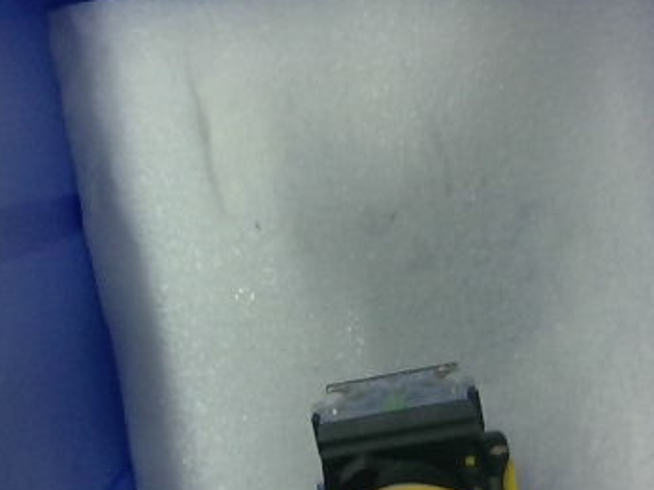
The surface at (8, 183) — depth (centimeters)? Leave out the unit. 21.2
How far apart are the surface at (408, 187) and the surface at (349, 127) in real space, point to point (centimeters)? Leave out the unit. 2.4
Any idea how far the surface at (340, 315) is from the surface at (8, 183) (centimeters)? Leave out the unit. 9.7
How far off is the surface at (340, 315) from whoever took this picture (centimeters)? Leave out the unit. 25.3
What's the z-distance of the surface at (61, 377) from the camera (centimeters)? Leave out the unit. 22.6
Given 34cm, is the surface at (408, 187) nearer the camera than that? Yes.
Determine the distance from the surface at (432, 257) to the surface at (242, 87). I need it in centimeters. Leave out the unit. 7.2
The surface at (242, 87): less than 42cm from camera? Yes.
